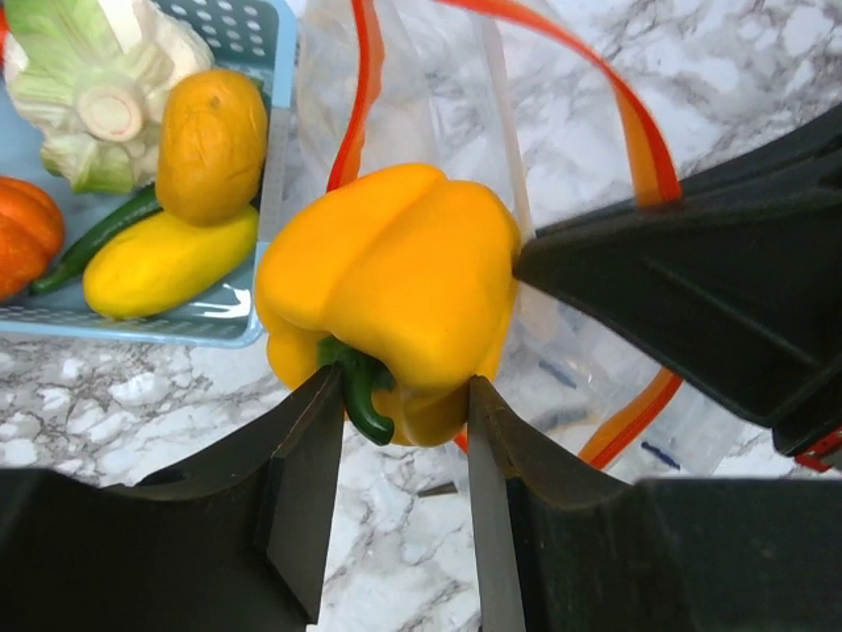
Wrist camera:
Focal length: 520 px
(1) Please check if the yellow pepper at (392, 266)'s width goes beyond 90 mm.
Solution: No.
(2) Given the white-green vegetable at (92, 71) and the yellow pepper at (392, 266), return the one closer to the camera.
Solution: The yellow pepper.
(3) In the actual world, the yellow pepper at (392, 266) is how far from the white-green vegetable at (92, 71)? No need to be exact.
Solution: 26 cm.
